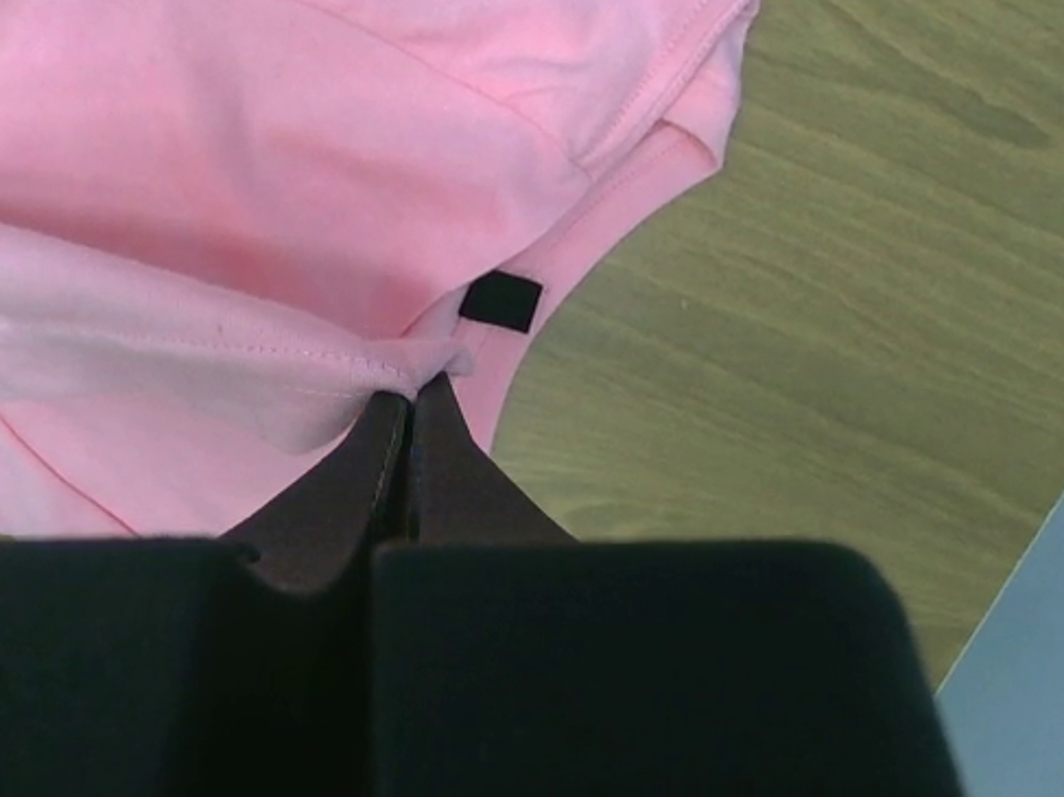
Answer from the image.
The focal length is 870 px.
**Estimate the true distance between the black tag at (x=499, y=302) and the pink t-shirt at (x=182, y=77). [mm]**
Roughly 107 mm.

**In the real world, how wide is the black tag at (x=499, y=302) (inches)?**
Roughly 0.8 in.

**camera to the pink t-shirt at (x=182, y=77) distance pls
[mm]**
Roughly 232 mm.

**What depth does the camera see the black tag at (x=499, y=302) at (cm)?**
Roughly 25.1 cm.

